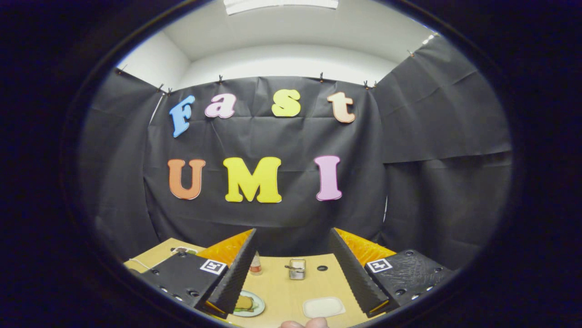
Q1. Need depth of the toaster seen at column 297, row 269 from the camera. [cm]
A1. 49.4 centimeters

Q2. Need depth of pixel column 210, row 92 from the camera. [cm]
A2. 85.9 centimeters

Q3. Need depth of pixel column 376, row 209 from the camera. [cm]
A3. 83.8 centimeters

Q4. Need depth of pixel column 241, row 147 from the camera. [cm]
A4. 85.0 centimeters

Q5. Need depth of pixel column 199, row 138 from the camera. [cm]
A5. 82.5 centimeters

Q6. Need depth of pixel column 375, row 238 from the camera. [cm]
A6. 82.6 centimeters

